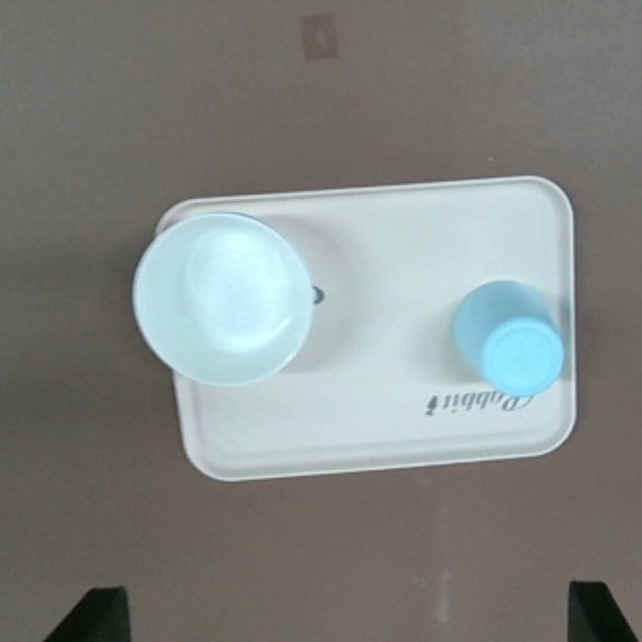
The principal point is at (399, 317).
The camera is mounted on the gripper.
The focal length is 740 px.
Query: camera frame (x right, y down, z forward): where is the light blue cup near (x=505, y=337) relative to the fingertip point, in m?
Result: (0.079, -0.050, 0.321)
